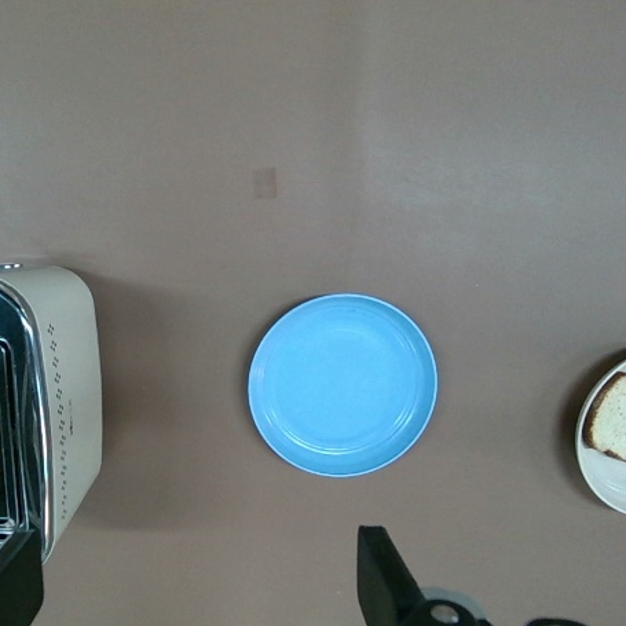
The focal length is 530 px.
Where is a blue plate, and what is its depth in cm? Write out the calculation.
Pixel: (344, 370)
Edges: (249, 385), (436, 385)
Apparent size = 436 - 249 = 187 px
Actual size ≈ 19.9 cm
Distance = focal length · actual size / apparent size = 530 · 19.9 / 187 = 56.4 cm
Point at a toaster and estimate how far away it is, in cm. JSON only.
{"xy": [2, 333], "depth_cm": 38.6}
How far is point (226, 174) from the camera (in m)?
0.543
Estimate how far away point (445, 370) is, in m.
0.581
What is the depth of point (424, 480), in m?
0.604
